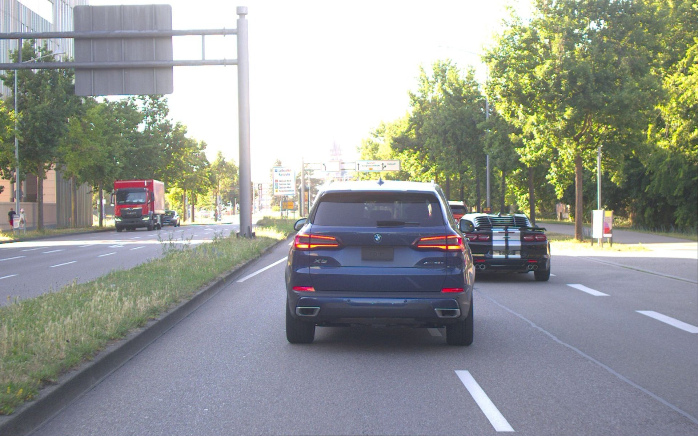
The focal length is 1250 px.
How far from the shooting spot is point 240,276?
2317cm

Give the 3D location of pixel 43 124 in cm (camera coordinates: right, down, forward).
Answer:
(-1715, -501, 7034)

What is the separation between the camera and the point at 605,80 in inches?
1634

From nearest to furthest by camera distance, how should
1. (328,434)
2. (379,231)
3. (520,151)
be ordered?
(328,434)
(379,231)
(520,151)

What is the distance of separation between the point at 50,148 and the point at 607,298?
182 ft

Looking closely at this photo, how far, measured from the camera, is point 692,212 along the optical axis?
180 feet

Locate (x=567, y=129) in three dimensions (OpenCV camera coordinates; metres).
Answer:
(7.43, -2.80, 41.90)

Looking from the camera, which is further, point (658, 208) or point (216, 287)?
point (658, 208)

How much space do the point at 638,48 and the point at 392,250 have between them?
3271cm

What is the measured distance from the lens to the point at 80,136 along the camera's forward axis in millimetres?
76973

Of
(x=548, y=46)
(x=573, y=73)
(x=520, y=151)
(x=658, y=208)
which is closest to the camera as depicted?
(x=573, y=73)

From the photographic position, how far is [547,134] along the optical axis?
45.4 metres

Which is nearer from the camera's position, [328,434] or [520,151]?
[328,434]

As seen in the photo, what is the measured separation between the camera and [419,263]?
11.8 meters

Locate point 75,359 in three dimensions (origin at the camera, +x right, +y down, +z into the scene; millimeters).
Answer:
(-2216, 1180, 10165)

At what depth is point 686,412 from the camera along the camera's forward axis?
9100mm

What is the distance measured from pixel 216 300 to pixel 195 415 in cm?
995

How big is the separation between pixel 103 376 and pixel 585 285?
1477 centimetres

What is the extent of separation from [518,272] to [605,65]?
20064 mm

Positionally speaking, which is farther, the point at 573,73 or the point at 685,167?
the point at 685,167

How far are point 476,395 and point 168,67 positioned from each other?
108 ft

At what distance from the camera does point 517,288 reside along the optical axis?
22460 mm

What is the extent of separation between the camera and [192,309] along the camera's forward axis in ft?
52.1
